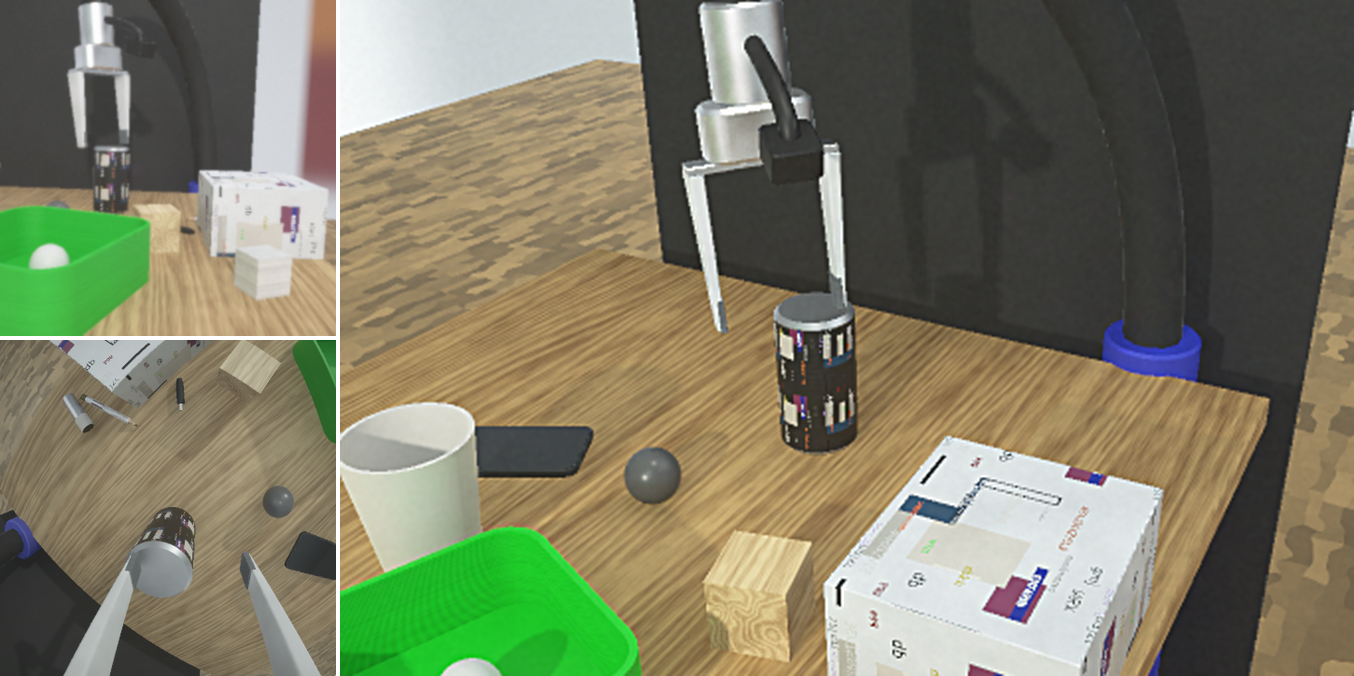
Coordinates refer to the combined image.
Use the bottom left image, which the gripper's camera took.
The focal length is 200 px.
Input: please estimate depth for the surface at (x=284, y=493)
Output: approximately 21.9 cm
Input: please estimate depth for the plug at (x=180, y=393)
Output: approximately 23.2 cm
Input: please estimate depth for the battery at (x=77, y=413)
Output: approximately 24.9 cm
